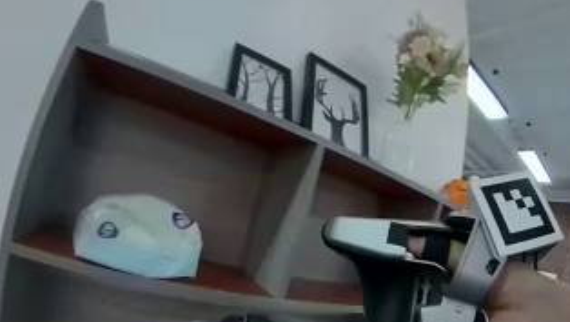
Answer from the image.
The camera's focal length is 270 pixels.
(1) How long is the tissue pack at its longest point? Roughly is fine.
Solution: 14 cm.
